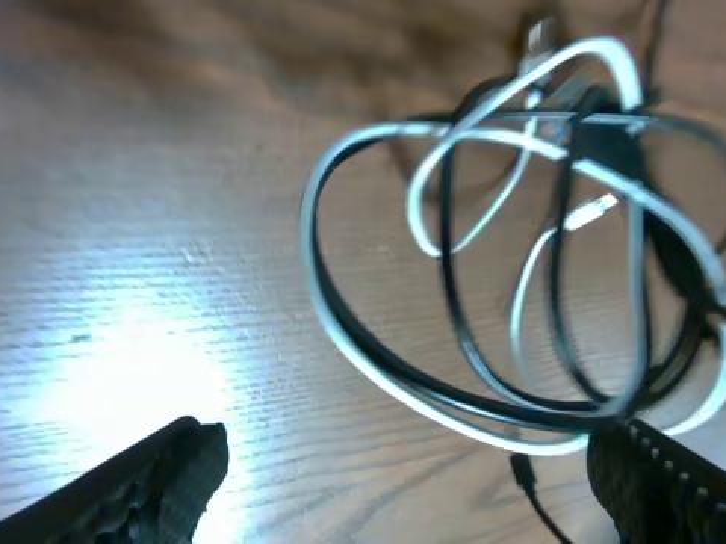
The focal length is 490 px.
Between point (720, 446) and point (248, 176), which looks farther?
point (720, 446)

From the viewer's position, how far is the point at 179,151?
168mm

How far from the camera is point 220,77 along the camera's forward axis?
16.4 cm

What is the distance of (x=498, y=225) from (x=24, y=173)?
0.183 m

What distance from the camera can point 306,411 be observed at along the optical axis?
0.744 feet

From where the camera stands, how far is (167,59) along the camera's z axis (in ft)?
0.515

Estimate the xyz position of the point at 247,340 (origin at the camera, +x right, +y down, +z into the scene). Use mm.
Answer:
(-46, 28, 202)

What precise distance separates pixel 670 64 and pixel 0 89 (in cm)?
28.3

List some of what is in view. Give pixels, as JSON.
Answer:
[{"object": "white cable", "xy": [304, 231]}]

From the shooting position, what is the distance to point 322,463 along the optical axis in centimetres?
24.2

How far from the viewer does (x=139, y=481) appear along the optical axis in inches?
3.02

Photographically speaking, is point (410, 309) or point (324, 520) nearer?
point (410, 309)

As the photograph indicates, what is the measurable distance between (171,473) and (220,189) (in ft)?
0.368

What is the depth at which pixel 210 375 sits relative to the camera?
0.201m

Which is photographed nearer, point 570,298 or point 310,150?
point 310,150

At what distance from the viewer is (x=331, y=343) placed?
8.63 inches

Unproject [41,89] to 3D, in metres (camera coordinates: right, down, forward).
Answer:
(-0.091, -0.052, 0.148)

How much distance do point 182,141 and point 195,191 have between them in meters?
0.017
